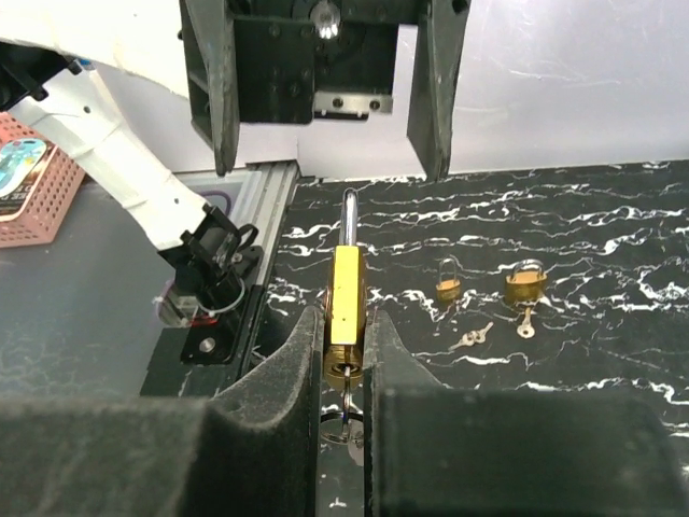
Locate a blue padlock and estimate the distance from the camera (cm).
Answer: Not visible
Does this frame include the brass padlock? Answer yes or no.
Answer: Yes
